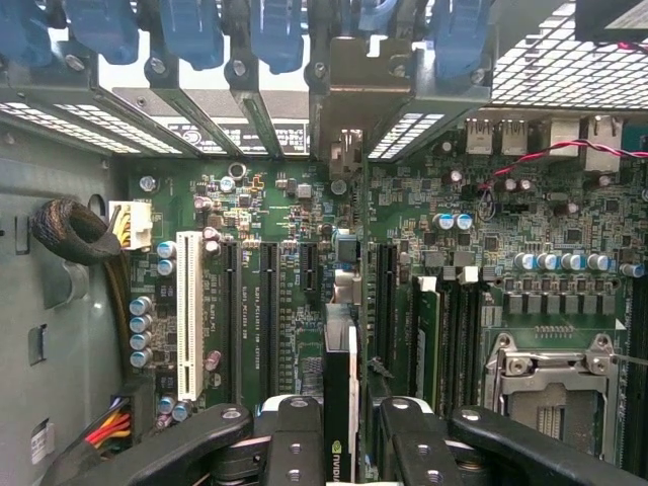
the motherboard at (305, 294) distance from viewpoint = 21.3 centimetres
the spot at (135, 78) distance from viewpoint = 10.2 centimetres
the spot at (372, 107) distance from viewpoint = 11.2 centimetres
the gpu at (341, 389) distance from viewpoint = 11.6 centimetres
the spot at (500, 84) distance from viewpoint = 14.8 centimetres
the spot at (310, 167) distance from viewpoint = 21.0 centimetres
